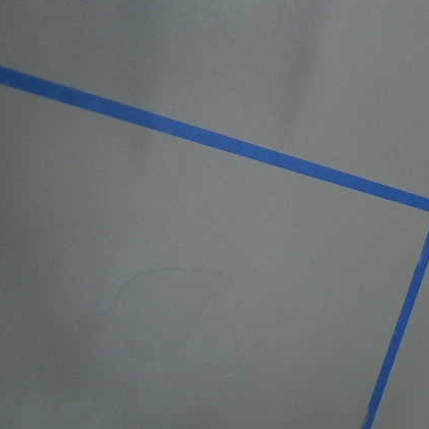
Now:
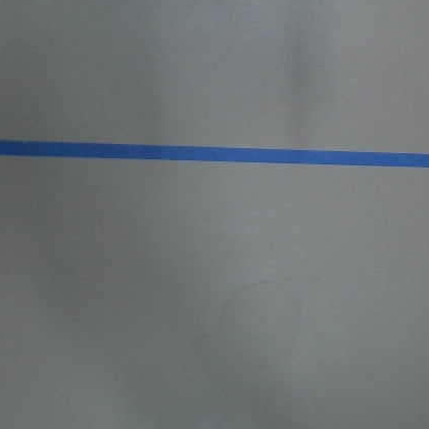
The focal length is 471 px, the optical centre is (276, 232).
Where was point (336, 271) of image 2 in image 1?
[250, 273]
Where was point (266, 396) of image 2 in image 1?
[145, 390]
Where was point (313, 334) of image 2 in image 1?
[211, 333]
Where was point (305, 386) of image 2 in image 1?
[190, 386]
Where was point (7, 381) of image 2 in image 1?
out of view
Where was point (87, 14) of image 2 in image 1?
out of view
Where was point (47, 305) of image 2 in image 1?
out of view
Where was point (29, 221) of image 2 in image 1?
out of view
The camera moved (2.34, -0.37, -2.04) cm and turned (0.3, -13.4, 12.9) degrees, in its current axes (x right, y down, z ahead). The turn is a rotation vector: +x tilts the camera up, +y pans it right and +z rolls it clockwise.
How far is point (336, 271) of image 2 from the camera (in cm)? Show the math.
Match in image 1: (250, 273)
Lens distortion: small
Corrected for the turn = (250, 273) rotated by (-0.3, 13.4, -12.9) degrees = (371, 268)
Parallax in x = 371 − 336 = 35 px
Pixels from centre = 371 − 276 = 95 px
Depth = (focal length × move right − pixels from centre × move ahead) ÷ parallax = (471 × 2.34 − 95 × (-2.04)) ÷ 35 = (1102.14 − (-193.8)) ÷ 35 = 1295.94 ÷ 35 = 37.0 cm
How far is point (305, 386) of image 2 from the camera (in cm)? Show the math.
Match in image 1: (190, 386)
Lens distortion: small
Corrected for the turn = (190, 386) rotated by (-0.3, 13.4, -12.9) degrees = (337, 391)
Parallax in x = 337 − 305 = 32 px
Pixels from centre = 337 − 276 = 61 px
Depth = (focal length × move right − pixels from centre × move ahead) ÷ parallax = (471 × 2.34 − 61 × (-2.04)) ÷ 32 = (1102.14 − (-124.44)) ÷ 32 = 1226.58 ÷ 32 = 38.3 cm
